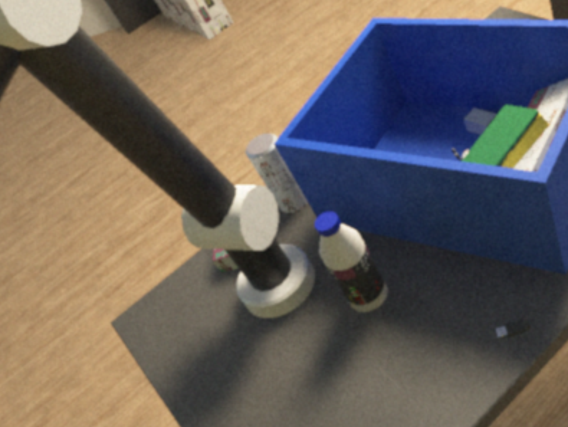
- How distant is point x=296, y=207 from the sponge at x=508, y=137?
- around 14.7 inches
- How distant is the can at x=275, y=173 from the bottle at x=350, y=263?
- around 10.0 inches
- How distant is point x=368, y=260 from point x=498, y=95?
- around 15.0 inches
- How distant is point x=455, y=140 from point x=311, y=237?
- around 11.0 inches
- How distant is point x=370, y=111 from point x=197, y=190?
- around 15.6 inches
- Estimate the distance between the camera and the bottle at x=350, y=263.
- around 33.5 inches
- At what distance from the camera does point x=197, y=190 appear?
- around 32.4 inches
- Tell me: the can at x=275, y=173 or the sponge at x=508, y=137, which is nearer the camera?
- the sponge
